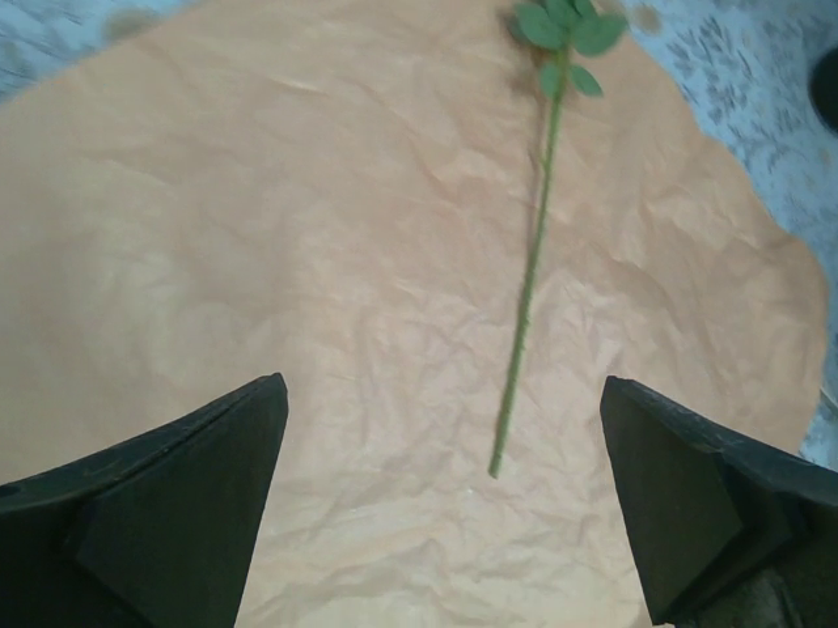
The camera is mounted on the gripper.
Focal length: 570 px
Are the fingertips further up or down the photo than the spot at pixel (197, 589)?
Up
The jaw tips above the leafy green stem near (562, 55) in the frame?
No
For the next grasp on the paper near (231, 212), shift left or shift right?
Left
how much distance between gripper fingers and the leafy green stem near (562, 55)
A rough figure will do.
35 cm
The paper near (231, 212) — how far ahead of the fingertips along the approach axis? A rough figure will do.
17 cm
